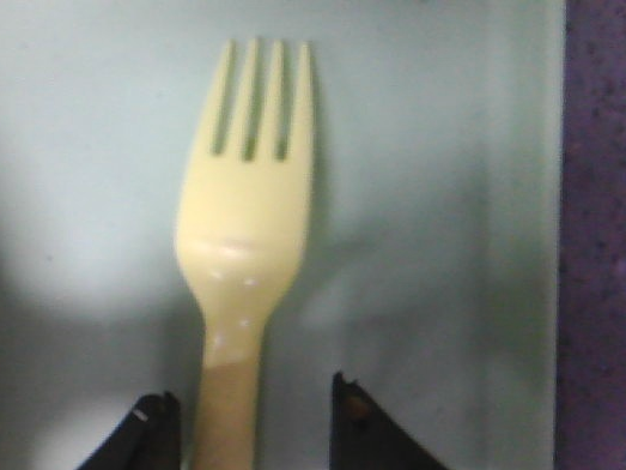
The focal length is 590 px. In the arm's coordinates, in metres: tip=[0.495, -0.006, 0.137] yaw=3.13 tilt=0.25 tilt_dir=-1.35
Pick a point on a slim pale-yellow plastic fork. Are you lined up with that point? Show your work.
Slim pale-yellow plastic fork: pixel (243, 301)
Where the gripper would land: (258, 424)
Error right in the picture ~ -0.002 m
Error up in the picture ~ 0.026 m
Picture right, in the arm's axes = (cos(yaw), sin(yaw)) = (cos(3.13), sin(3.13)) = (-1.000, 0.012)
Picture up, in the arm's axes = (-sin(yaw), cos(yaw)) = (-0.012, -1.000)
Move = error right * picture right + error up * picture up = -0.002 * (-1.000, 0.012) + 0.026 * (-0.012, -1.000) = (0.002, -0.026) m
New position = tip + move = (0.495, -0.006) + (0.002, -0.026) = (0.497, -0.032) m
Length of the move = sqrt(0.002**2 + (-0.026)**2) = 0.026 m
Lined up (within 0.02 m)? 0.026 >= 0.02, so no
